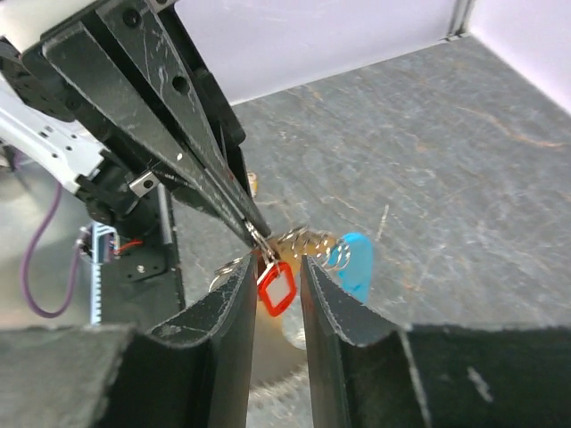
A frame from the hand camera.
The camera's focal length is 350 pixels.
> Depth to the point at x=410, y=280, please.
~47.0 cm
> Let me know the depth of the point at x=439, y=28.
~81.5 cm
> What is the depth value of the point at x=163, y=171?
~20.0 cm
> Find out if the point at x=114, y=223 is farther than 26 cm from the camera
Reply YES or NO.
YES
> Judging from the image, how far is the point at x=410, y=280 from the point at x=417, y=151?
~24.1 cm
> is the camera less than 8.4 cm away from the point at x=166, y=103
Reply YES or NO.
NO
